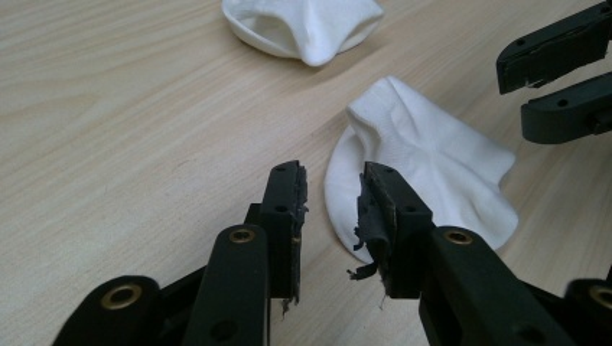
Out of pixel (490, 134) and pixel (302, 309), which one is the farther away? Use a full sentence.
Of the two, pixel (490, 134) and pixel (302, 309), the farther is pixel (490, 134).
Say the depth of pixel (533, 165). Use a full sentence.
The depth of pixel (533, 165) is 18.7 centimetres.
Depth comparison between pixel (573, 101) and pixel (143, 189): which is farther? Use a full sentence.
Of pixel (573, 101) and pixel (143, 189), the more distant from the viewpoint is pixel (143, 189).
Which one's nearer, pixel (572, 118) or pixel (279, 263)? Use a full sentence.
Looking at pixel (572, 118) and pixel (279, 263), the camera sits closer to pixel (279, 263).
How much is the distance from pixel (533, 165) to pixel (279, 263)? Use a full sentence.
Measured point to point, pixel (533, 165) and pixel (279, 263) are 18.5 centimetres apart.
